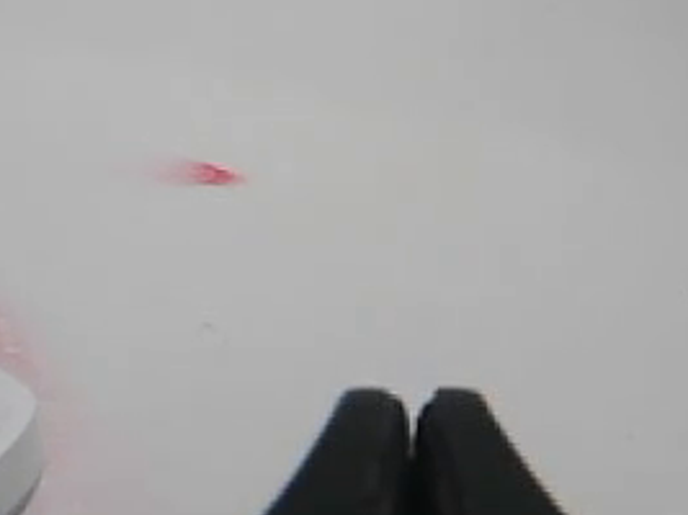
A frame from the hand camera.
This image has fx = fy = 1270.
sensor-to-surface at (648, 114) distance: 49.6 centimetres
distance between the surface at (117, 32) and the surface at (21, 464): 26.1 centimetres
the surface at (117, 32) observed depth: 51.7 centimetres
measured distance the surface at (593, 191) to the surface at (421, 336): 10.9 centimetres
distance from camera to the surface at (593, 191): 45.0 centimetres
the surface at (204, 323) to the surface at (648, 114) straight line: 21.6 centimetres
the surface at (204, 323) z-depth: 37.4 centimetres
